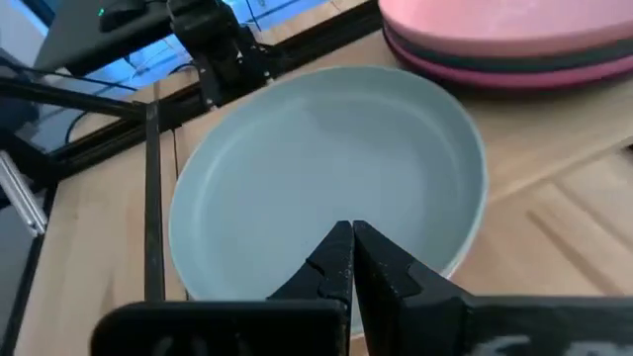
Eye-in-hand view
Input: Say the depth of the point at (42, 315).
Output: 39.5 centimeters.
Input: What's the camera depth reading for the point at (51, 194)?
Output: 54.1 centimeters.
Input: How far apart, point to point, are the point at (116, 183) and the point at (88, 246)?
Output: 11.0 centimeters.
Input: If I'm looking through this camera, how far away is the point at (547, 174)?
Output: 17.5 centimeters.
